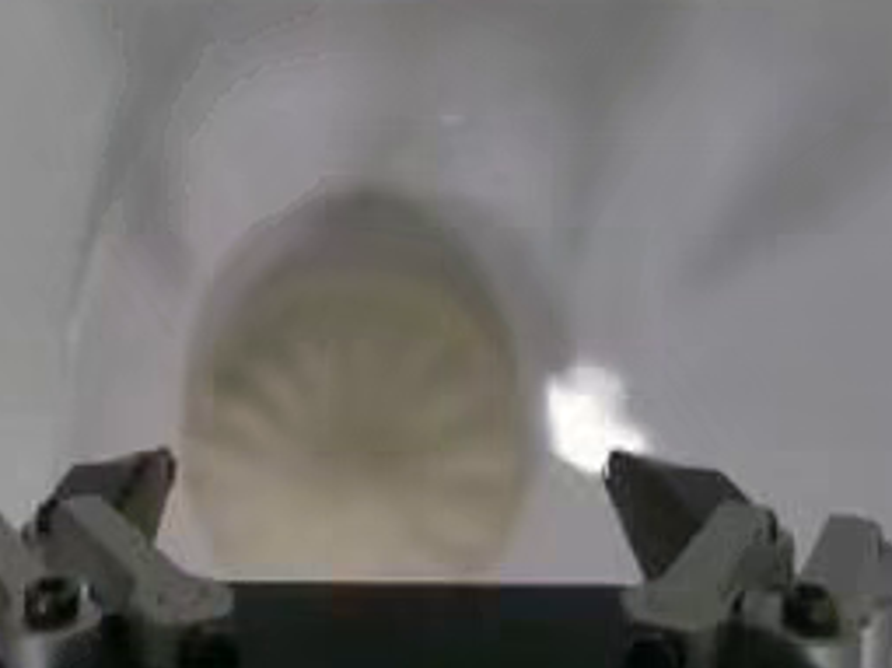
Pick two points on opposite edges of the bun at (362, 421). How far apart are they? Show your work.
Actual span: about 7.8 cm
Edges: (187, 421), (519, 421)
Span in the image = 519 - 187 = 332 px
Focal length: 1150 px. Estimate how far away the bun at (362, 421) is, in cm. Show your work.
Depth = focal length * actual span / span in the image = 1150 * 7.8 / 332 = 27.0 cm
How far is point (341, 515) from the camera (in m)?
0.27
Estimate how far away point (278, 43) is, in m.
0.26
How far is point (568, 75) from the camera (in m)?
0.26
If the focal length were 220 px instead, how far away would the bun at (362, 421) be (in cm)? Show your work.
Depth = focal length * actual span / span in the image = 220 * 7.8 / 332 = 5.2 cm
